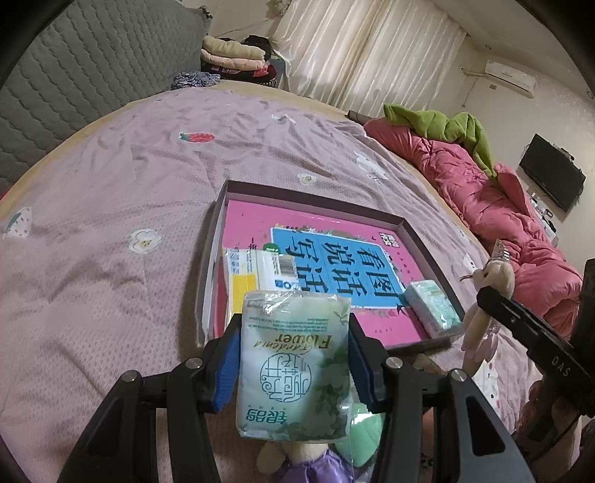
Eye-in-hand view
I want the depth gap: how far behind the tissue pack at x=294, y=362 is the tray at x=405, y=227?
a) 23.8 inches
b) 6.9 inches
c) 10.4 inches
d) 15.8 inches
c
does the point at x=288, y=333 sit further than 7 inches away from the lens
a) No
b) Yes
a
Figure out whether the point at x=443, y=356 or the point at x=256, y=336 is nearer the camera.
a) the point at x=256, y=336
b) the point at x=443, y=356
a
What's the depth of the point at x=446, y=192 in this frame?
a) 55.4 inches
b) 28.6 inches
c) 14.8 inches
b
